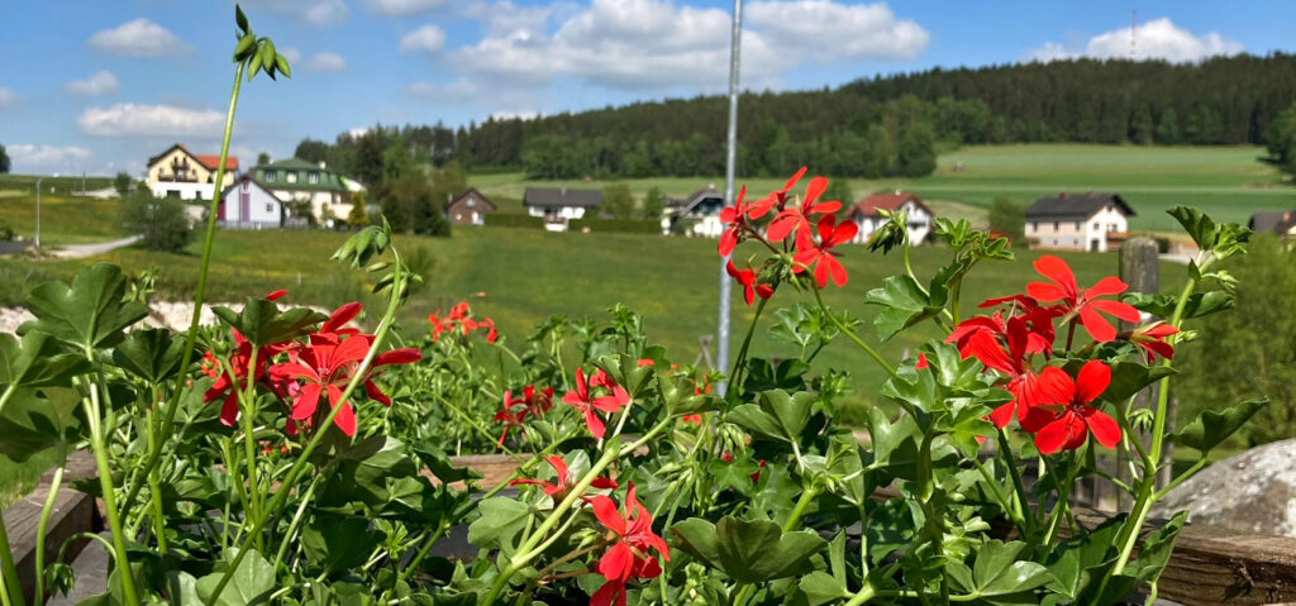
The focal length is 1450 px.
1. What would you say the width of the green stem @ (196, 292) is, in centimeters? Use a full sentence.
In reality, the green stem @ (196, 292) is 0.4 centimeters wide.
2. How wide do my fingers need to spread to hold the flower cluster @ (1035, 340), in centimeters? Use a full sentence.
The width of the flower cluster @ (1035, 340) is 11.1 centimeters.
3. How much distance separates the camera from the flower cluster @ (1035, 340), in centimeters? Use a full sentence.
The flower cluster @ (1035, 340) is at a depth of 78.5 centimeters.
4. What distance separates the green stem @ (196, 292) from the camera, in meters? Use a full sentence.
The distance from the camera to the green stem @ (196, 292) is 0.766 meters.
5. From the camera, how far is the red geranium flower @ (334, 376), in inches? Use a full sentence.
The red geranium flower @ (334, 376) appears at a camera distance of 31.0 inches.
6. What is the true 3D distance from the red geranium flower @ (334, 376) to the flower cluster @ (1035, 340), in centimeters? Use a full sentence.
Taking depth into account, the red geranium flower @ (334, 376) and the flower cluster @ (1035, 340) are 38.2 centimeters apart.
